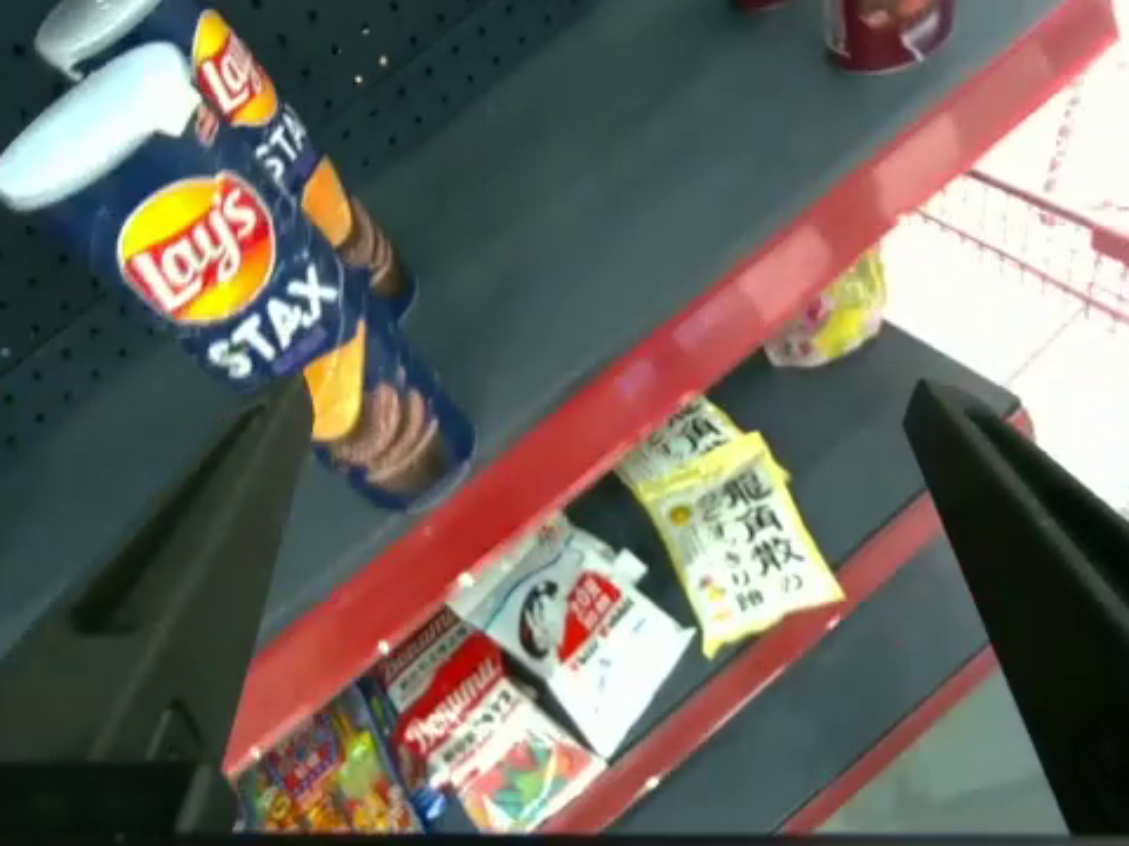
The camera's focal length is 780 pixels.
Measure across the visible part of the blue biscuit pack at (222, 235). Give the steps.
Actual size ≈ 20.2 cm
Endpoints: (59, 100), (472, 441)
Apparent size = √((472 - 59)² + (441 - 100)²) = 536 px
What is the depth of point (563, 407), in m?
0.37
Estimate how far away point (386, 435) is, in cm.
32.3
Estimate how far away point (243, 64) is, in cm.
34.8
